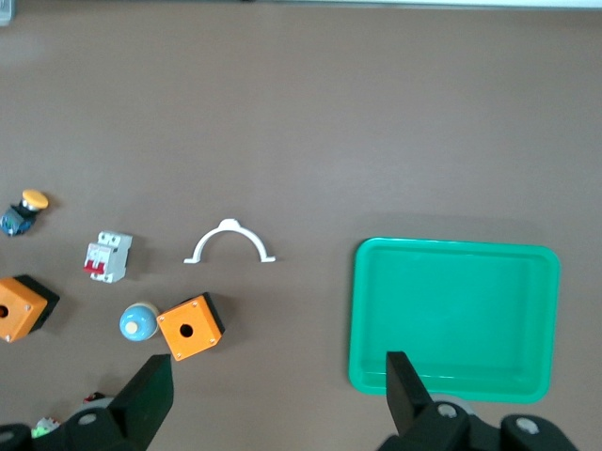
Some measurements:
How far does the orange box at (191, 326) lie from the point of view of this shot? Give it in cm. 56.6 centimetres or so.
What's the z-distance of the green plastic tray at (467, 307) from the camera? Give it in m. Around 0.618 metres.
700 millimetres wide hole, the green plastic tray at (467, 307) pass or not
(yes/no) Yes.
